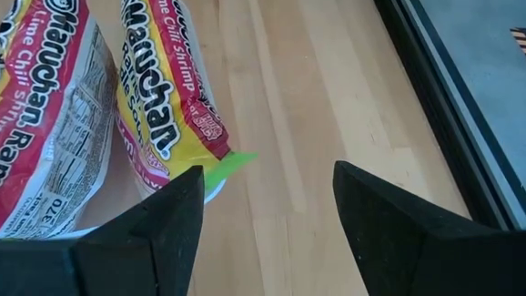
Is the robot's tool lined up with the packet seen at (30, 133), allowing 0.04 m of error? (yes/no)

no

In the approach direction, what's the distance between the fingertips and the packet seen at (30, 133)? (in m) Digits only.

0.015

